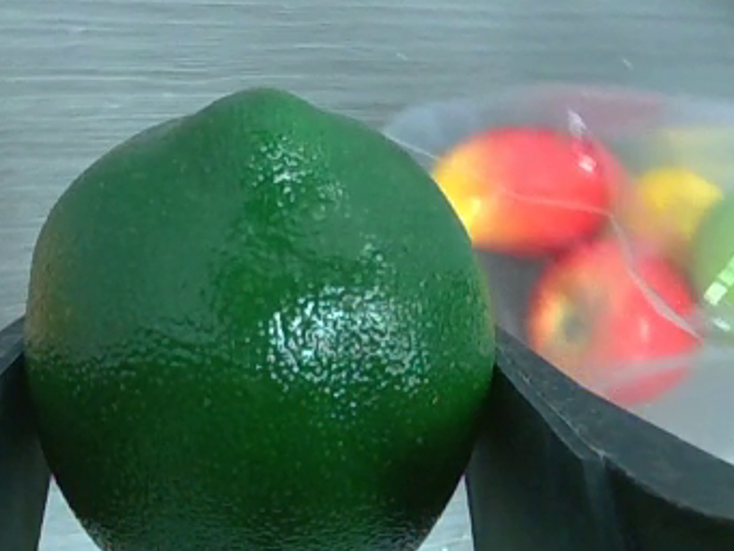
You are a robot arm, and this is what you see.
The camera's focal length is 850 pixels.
Range to the spot at pixel 689,95, in meters? Answer in JSON.
Answer: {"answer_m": 0.550}
Camera distance of the green fruit at 259,345, in meters? Answer in JSON.
Answer: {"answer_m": 0.100}
Check: the spot at pixel 222,326 nearer than 0.16 metres to camera? Answer in JSON.
Answer: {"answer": true}
Tell me the distance between the green fruit at 259,345 and the spot at pixel 562,57. In meters, please. Answer in JSON.
Answer: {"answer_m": 0.459}
How far does the camera sit from the spot at pixel 646,549, in meters? Answer in JSON.
Answer: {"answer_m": 0.074}
Quick one: the spot at pixel 50,132 or the spot at pixel 562,57, which is farther out from the camera? Answer in JSON.
Answer: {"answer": "spot at pixel 562,57"}
